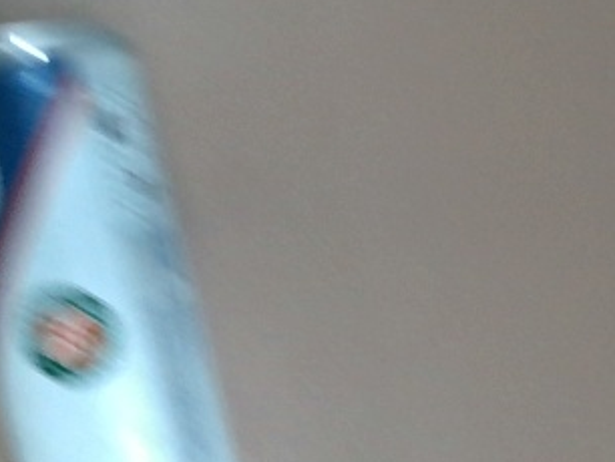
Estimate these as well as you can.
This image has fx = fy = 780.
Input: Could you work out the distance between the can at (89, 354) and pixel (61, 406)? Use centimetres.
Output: approx 2.0 centimeters
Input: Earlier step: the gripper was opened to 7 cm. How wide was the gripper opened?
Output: The gripper was opened to 7 cm.
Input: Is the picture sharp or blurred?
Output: The picture is blurred.
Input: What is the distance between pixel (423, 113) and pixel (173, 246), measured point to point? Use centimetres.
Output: They're about 13.2 centimeters apart.
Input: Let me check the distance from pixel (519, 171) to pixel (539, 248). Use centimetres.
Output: It comes to 3.9 centimeters.
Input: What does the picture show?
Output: A blurry, shiny pale-blue and white object with a dark blue area, a red stripe and a round green-and-orange mark is at the left, against a plain greyish-brown surface.
